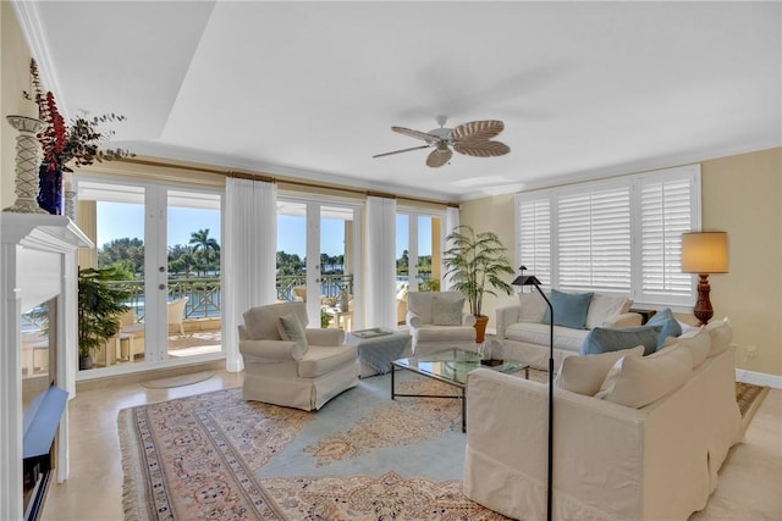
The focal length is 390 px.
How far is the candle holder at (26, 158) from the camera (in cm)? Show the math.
Edge pixels: (23, 115), (23, 213)
Physical span ≈ 35.6 cm
Apparent span = 213 - 115 = 98 px
Distance = focal length * physical span / apparent span = 390 * 35.6 / 98 = 141.7 cm
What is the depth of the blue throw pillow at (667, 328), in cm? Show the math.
Edge pixels: (657, 346), (682, 330)
Physical span ≈ 19.5 cm
Apparent span = sqrt((682 - 657)^2 + (346 - 330)^2) = 30 px
Distance = focal length * physical span / apparent span = 390 * 19.5 / 30 = 253.5 cm
